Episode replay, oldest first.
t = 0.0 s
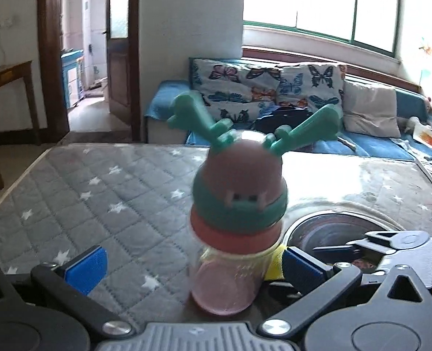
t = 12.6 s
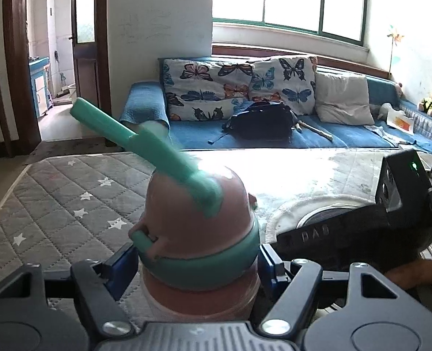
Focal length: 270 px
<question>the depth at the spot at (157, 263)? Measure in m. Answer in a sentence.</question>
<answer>The spot at (157, 263) appears at a camera distance of 0.11 m.</answer>
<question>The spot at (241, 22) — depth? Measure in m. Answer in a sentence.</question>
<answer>Seen from the camera, the spot at (241, 22) lies at a depth of 2.59 m.</answer>
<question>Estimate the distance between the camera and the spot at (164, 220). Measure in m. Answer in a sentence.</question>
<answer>Seen from the camera, the spot at (164, 220) lies at a depth of 0.11 m.</answer>
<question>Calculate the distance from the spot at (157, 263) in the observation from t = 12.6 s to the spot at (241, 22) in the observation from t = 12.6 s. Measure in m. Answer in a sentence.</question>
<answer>The spot at (157, 263) in the observation from t = 12.6 s and the spot at (241, 22) in the observation from t = 12.6 s sit about 3.01 m from each other.</answer>
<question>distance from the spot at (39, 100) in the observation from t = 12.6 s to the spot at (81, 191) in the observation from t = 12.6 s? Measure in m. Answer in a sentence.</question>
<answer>The Euclidean distance from the spot at (39, 100) in the observation from t = 12.6 s to the spot at (81, 191) in the observation from t = 12.6 s measures 3.06 m.</answer>
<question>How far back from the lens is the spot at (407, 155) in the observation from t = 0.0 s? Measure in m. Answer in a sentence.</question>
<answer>Relative to the camera, the spot at (407, 155) in the observation from t = 0.0 s sits at a depth of 1.63 m.</answer>
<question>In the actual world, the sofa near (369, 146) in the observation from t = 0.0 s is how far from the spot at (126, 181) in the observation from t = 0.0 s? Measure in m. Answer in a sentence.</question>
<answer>A string stretched from the sofa near (369, 146) in the observation from t = 0.0 s to the spot at (126, 181) in the observation from t = 0.0 s would measure 1.75 m.</answer>
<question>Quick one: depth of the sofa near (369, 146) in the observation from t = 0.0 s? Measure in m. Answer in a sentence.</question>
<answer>The photo places the sofa near (369, 146) in the observation from t = 0.0 s at a depth of 1.69 m.</answer>
